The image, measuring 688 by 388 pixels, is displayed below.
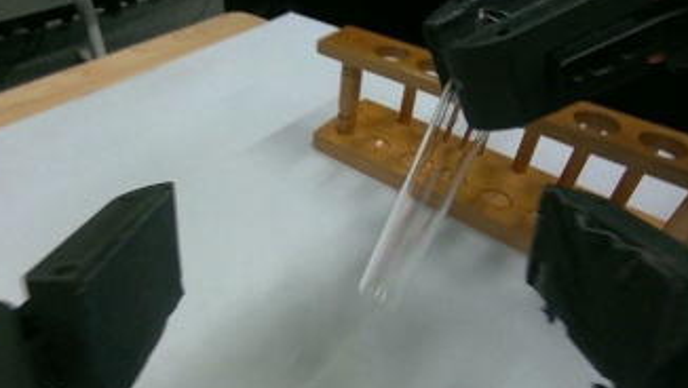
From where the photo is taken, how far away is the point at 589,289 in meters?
0.082

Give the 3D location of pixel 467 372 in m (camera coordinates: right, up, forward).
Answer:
(0.058, -0.085, 0.223)

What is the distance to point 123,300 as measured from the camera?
7.2 centimetres

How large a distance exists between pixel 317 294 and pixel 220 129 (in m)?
0.173

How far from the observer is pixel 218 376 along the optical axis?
21.0 cm

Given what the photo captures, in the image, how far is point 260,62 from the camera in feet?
1.473

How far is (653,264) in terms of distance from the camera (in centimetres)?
6.9

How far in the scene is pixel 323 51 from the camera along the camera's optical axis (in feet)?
0.961

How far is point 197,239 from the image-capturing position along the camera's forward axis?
0.272 meters

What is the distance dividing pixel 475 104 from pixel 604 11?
3.0 cm

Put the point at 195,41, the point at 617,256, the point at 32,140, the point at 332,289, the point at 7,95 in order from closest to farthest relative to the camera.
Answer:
1. the point at 617,256
2. the point at 332,289
3. the point at 32,140
4. the point at 7,95
5. the point at 195,41

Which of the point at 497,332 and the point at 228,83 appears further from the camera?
the point at 228,83

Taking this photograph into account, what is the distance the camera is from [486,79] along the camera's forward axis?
0.337 feet

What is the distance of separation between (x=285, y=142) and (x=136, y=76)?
174 mm

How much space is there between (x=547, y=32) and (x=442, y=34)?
0.121 feet

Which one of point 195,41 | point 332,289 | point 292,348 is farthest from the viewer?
point 195,41

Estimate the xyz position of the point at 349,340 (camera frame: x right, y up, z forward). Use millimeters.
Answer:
(2, -73, 230)

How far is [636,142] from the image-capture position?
228mm

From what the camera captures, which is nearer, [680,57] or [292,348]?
[680,57]

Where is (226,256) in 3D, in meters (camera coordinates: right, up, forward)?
(-0.069, -0.036, 0.264)

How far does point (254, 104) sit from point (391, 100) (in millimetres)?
121

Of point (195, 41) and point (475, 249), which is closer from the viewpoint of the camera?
point (475, 249)
